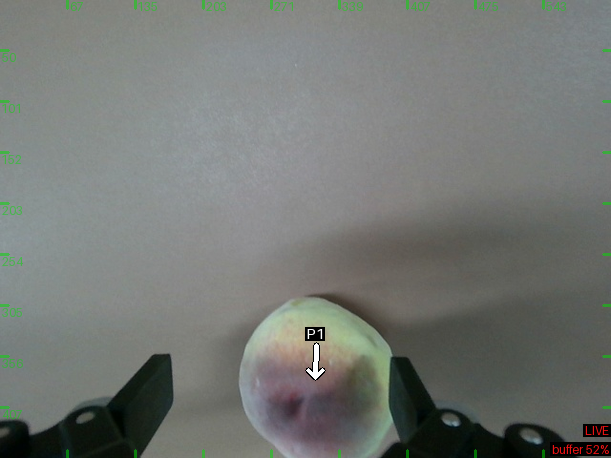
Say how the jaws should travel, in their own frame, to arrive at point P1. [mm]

14 mm to the right, 3 mm down and 6 mm back

